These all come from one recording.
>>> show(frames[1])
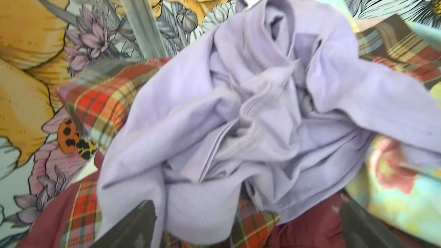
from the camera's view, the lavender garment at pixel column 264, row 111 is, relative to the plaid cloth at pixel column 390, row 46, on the left.
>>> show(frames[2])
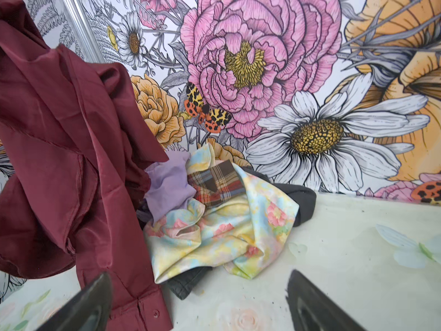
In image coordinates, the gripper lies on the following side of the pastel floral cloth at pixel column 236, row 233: left.
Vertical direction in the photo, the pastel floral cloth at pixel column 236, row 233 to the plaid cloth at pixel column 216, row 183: up.
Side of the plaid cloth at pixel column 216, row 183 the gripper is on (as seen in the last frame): left
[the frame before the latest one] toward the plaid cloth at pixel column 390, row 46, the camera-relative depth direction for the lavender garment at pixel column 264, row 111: farther
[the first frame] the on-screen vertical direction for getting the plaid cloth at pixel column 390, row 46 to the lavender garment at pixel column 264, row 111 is down
